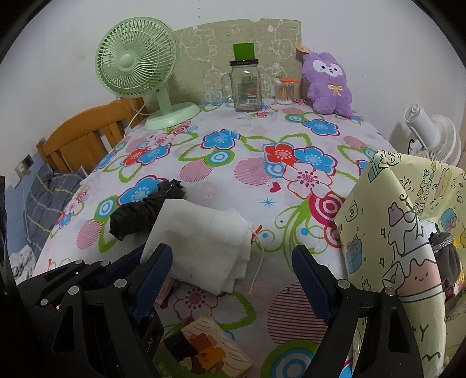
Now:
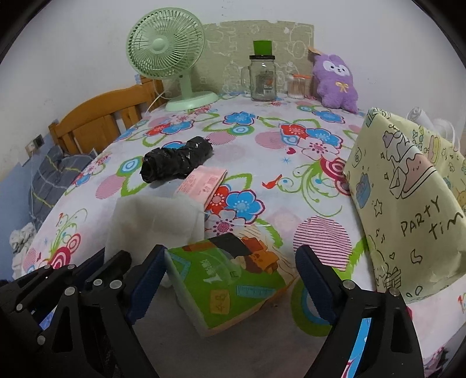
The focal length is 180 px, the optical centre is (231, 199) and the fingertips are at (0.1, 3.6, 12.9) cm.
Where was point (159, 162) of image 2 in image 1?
[122, 224]
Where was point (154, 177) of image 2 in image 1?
[125, 234]
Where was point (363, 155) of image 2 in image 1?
[359, 214]
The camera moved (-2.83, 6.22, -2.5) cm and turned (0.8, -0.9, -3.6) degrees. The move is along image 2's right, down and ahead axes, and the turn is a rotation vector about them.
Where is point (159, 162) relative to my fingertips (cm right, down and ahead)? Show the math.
In image 1: (122, 224)
Lens distortion: too large to triangulate
Depth by eye: about 18.6 cm
Right of the camera: about -8.0 cm
Down from the camera: about -4.1 cm
From the fingertips = (right, down, depth) - fingertips = (-8.0, -4.1, 18.6) - (0.1, 3.6, 12.9) = (-8.1, -7.7, 5.7) cm
Between the fingers? no
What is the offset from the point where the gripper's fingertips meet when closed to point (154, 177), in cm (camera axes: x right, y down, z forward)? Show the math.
In image 1: (125, 234)
Lens distortion: too large to triangulate
Depth by eye: about 19.9 cm
Right of the camera: about -9.1 cm
Down from the camera: about -2.6 cm
From the fingertips = (right, down, depth) - fingertips = (-9.1, -2.6, 19.9) - (0.1, 3.6, 12.9) = (-9.2, -6.2, 7.0) cm
Between the fingers? no
